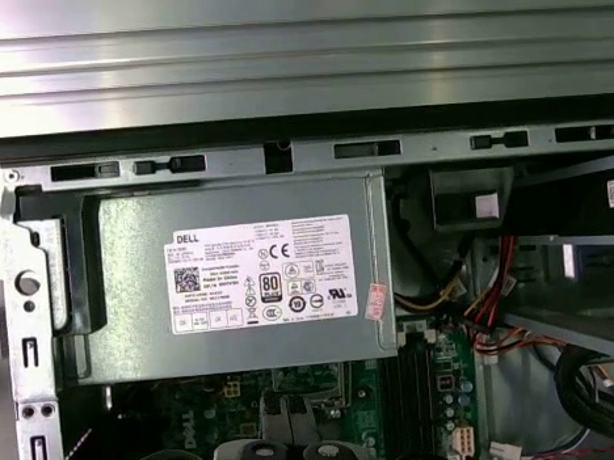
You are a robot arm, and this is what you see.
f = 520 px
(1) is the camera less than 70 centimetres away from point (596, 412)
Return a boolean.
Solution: True
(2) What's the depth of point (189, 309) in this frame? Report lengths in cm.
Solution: Around 21.1 centimetres.
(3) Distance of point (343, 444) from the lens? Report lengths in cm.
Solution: Around 12.1 centimetres.
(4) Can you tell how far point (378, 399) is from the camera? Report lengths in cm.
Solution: Around 36.3 centimetres.
